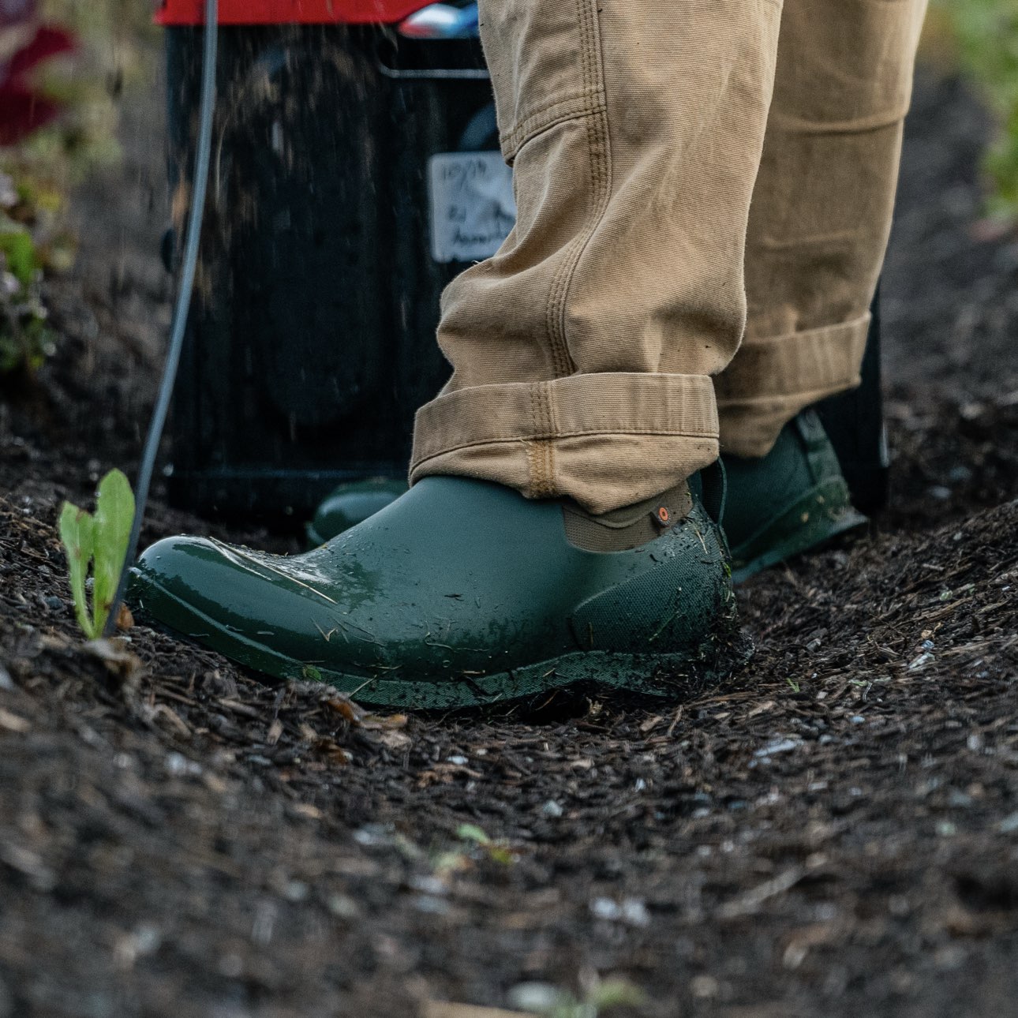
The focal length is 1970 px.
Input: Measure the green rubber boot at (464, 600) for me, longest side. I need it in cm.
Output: 29
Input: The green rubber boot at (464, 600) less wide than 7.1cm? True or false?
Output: False
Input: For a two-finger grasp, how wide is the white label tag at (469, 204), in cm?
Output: 7
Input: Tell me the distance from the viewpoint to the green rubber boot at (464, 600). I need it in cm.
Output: 94
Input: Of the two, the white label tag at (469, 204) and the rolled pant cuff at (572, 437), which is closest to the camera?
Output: rolled pant cuff
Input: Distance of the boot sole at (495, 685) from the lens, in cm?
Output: 95
